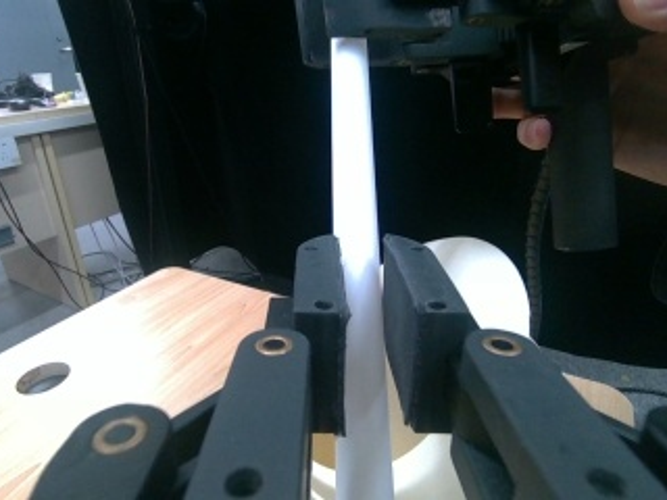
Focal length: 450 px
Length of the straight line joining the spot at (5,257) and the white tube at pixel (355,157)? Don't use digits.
two hundred seventeen centimetres
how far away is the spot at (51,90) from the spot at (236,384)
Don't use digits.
two hundred two centimetres
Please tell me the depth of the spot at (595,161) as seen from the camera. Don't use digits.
twenty-one centimetres
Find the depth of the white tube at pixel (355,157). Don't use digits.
thirteen centimetres
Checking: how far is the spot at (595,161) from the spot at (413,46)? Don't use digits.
ten centimetres
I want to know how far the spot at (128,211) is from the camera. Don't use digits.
one hundred forty-five centimetres
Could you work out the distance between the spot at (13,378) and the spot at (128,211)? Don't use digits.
one hundred nine centimetres
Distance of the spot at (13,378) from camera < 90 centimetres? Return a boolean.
true
